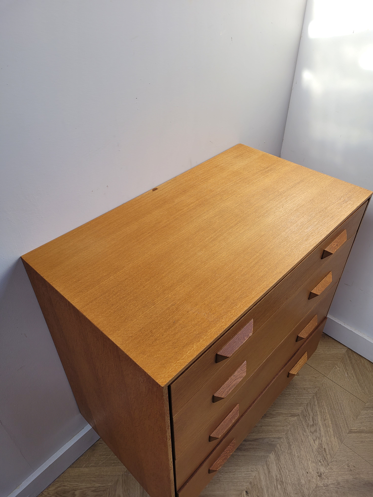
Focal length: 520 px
Q1. Compute the depth of the recessed drawer pull at pixel (236, 342) in camera coordinates. Report lengths in m.
A1. 1.094 m

